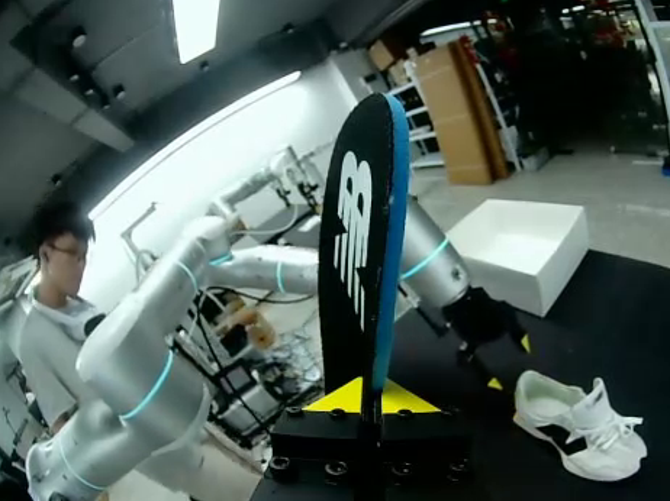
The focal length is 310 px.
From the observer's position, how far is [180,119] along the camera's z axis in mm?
4006

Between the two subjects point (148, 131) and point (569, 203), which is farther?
point (148, 131)

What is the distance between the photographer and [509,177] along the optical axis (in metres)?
3.119

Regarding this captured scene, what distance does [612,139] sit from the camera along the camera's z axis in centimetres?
241.5

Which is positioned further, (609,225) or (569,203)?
(569,203)

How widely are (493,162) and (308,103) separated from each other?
3023mm

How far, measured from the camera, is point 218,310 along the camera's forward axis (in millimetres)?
4232

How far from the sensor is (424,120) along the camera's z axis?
463.2 cm

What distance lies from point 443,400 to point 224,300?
13.792 ft

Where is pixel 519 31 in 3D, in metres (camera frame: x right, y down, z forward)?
(2.156, -2.814, 2.567)

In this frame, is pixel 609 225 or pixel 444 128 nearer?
pixel 609 225

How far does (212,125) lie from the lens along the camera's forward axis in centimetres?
418.0

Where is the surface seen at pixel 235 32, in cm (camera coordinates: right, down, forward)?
(-148.8, -305.7, 336.2)

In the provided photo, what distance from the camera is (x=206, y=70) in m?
3.878

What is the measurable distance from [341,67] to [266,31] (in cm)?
144.0

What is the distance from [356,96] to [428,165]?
1736mm

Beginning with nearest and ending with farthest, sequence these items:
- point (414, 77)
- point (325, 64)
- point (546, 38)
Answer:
point (546, 38) < point (414, 77) < point (325, 64)

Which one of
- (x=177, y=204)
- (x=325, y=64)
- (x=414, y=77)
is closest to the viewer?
(x=414, y=77)

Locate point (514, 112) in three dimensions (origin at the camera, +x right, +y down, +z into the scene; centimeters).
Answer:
(205.1, -169.2, 292.0)

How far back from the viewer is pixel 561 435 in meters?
0.321

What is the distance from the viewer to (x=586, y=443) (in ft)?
0.922

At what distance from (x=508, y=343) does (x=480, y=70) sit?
329.5cm

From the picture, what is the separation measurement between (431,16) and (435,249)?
4908 mm
